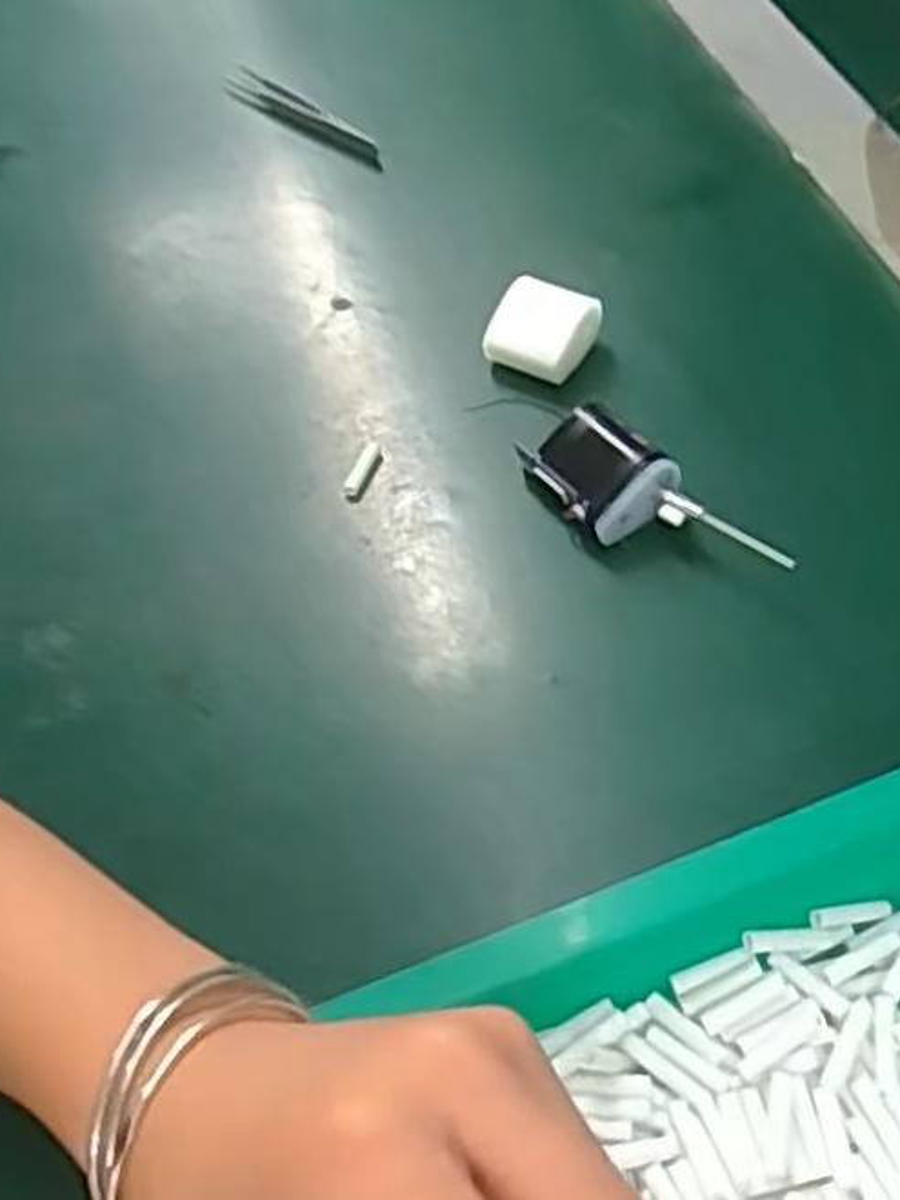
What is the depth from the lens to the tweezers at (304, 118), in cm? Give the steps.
Edges: (231, 79), (382, 154)
True size across the view ~ 8.2 cm
Size in pixels = sqrt((382 - 231)**2 + (154 - 79)**2) = 169 px
Focal length ~ 1130 px
Depth = focal length * true size / size in pixels = 1130 * 8.2 / 169 = 54.8 cm
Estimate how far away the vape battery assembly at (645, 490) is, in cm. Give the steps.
Edges: (579, 404), (794, 569)
True size across the view ~ 9.1 cm
Size in pixels = sqrt((794 - 579)**2 + (569 - 404)**2) = 271 px
Depth = focal length * true size / size in pixels = 1130 * 9.1 / 271 = 37.9 cm
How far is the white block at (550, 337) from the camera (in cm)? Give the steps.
Edges: (493, 311), (592, 348)
True size across the view ~ 4.0 cm
Size in pixels = sqrt((592 - 493)**2 + (348 - 311)**2) = 106 px
Depth = focal length * true size / size in pixels = 1130 * 4.0 / 106 = 42.6 cm
